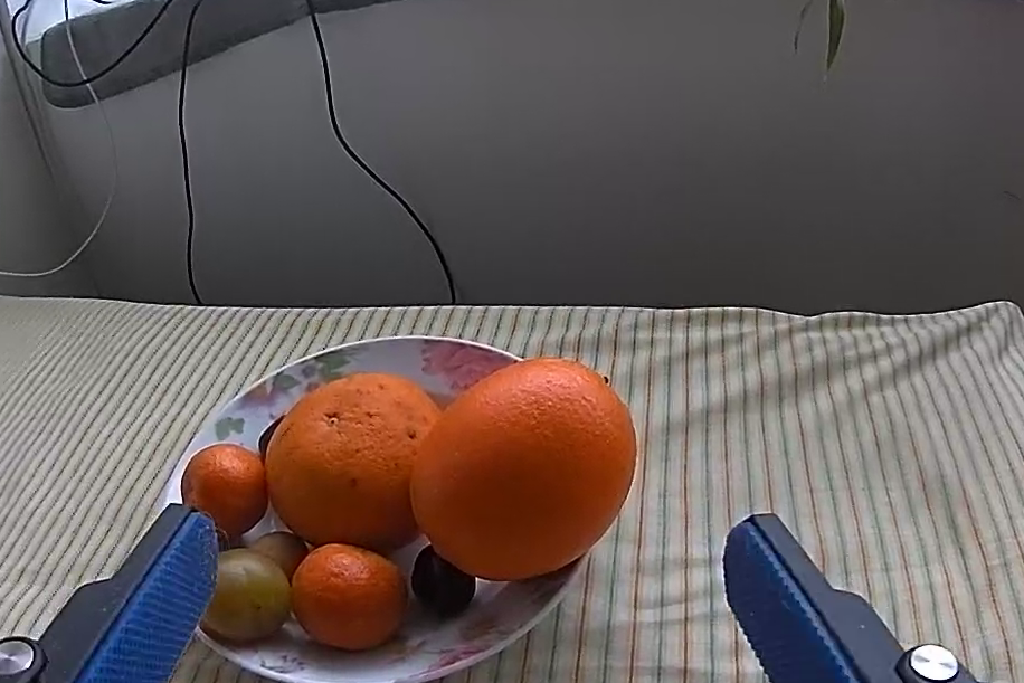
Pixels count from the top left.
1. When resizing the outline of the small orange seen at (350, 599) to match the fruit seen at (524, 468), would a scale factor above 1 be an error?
no
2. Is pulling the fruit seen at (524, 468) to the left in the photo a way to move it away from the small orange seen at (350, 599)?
no
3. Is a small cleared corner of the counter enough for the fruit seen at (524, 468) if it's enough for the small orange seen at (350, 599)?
no
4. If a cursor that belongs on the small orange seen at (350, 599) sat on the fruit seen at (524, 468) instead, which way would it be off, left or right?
right
